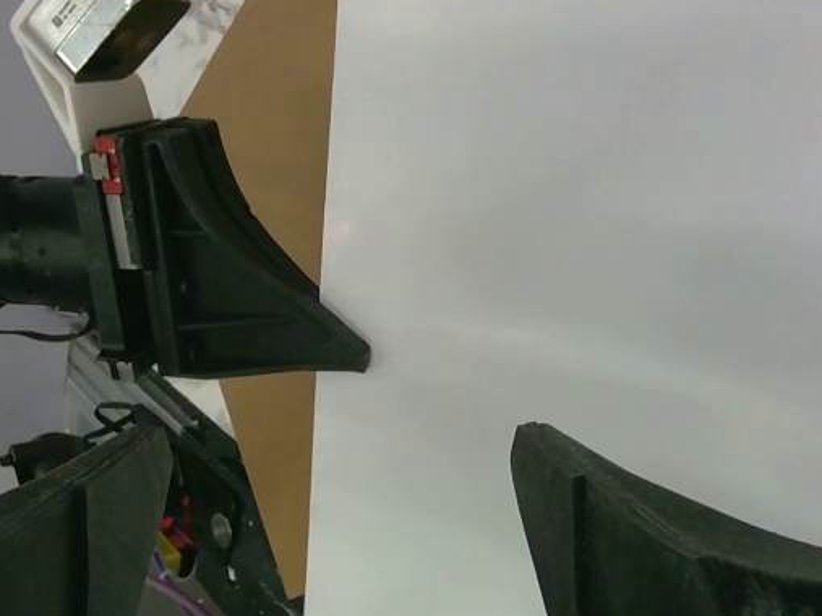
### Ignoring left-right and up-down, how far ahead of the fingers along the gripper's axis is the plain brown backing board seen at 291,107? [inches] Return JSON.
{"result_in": 13.0}

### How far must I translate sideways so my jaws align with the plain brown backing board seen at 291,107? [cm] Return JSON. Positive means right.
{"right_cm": -4.3}

